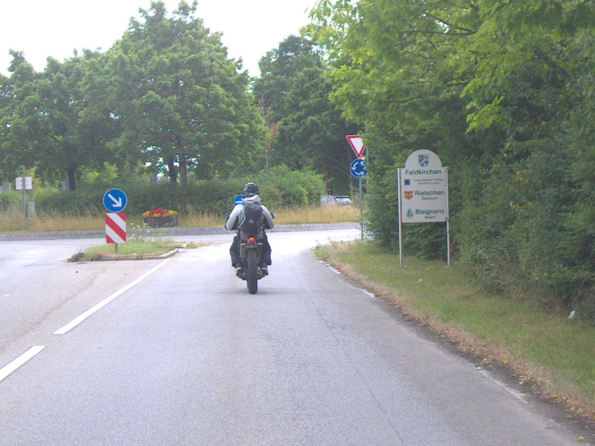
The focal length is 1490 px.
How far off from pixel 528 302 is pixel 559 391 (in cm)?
939

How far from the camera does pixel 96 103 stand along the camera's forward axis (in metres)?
71.6

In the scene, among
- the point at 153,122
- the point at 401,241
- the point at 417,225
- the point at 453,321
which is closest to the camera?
the point at 453,321

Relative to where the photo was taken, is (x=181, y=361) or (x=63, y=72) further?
(x=63, y=72)

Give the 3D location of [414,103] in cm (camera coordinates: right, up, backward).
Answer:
(242, 246, -3100)

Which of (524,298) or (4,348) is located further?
(524,298)

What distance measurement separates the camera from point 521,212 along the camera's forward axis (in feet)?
72.3

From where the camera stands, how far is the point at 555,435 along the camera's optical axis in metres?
9.74

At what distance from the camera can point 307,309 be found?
20.6 metres

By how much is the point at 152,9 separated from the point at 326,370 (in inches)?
2053

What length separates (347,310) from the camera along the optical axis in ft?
67.4

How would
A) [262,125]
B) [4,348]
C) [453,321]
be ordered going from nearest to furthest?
1. [4,348]
2. [453,321]
3. [262,125]

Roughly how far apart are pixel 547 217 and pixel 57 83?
4792 cm

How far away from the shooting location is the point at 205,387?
12.0m

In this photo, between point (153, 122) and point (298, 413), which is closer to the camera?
point (298, 413)

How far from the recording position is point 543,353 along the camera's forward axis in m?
14.1

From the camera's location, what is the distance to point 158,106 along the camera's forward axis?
199 ft

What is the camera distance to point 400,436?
9728 mm

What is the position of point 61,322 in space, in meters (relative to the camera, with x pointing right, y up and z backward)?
(-2.89, -1.21, -18.19)

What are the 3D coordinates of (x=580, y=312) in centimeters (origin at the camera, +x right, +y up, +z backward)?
(353, -110, -1878)

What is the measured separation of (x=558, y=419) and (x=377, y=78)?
17.5m

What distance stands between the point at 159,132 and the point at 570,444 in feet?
177

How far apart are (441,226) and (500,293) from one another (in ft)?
40.0
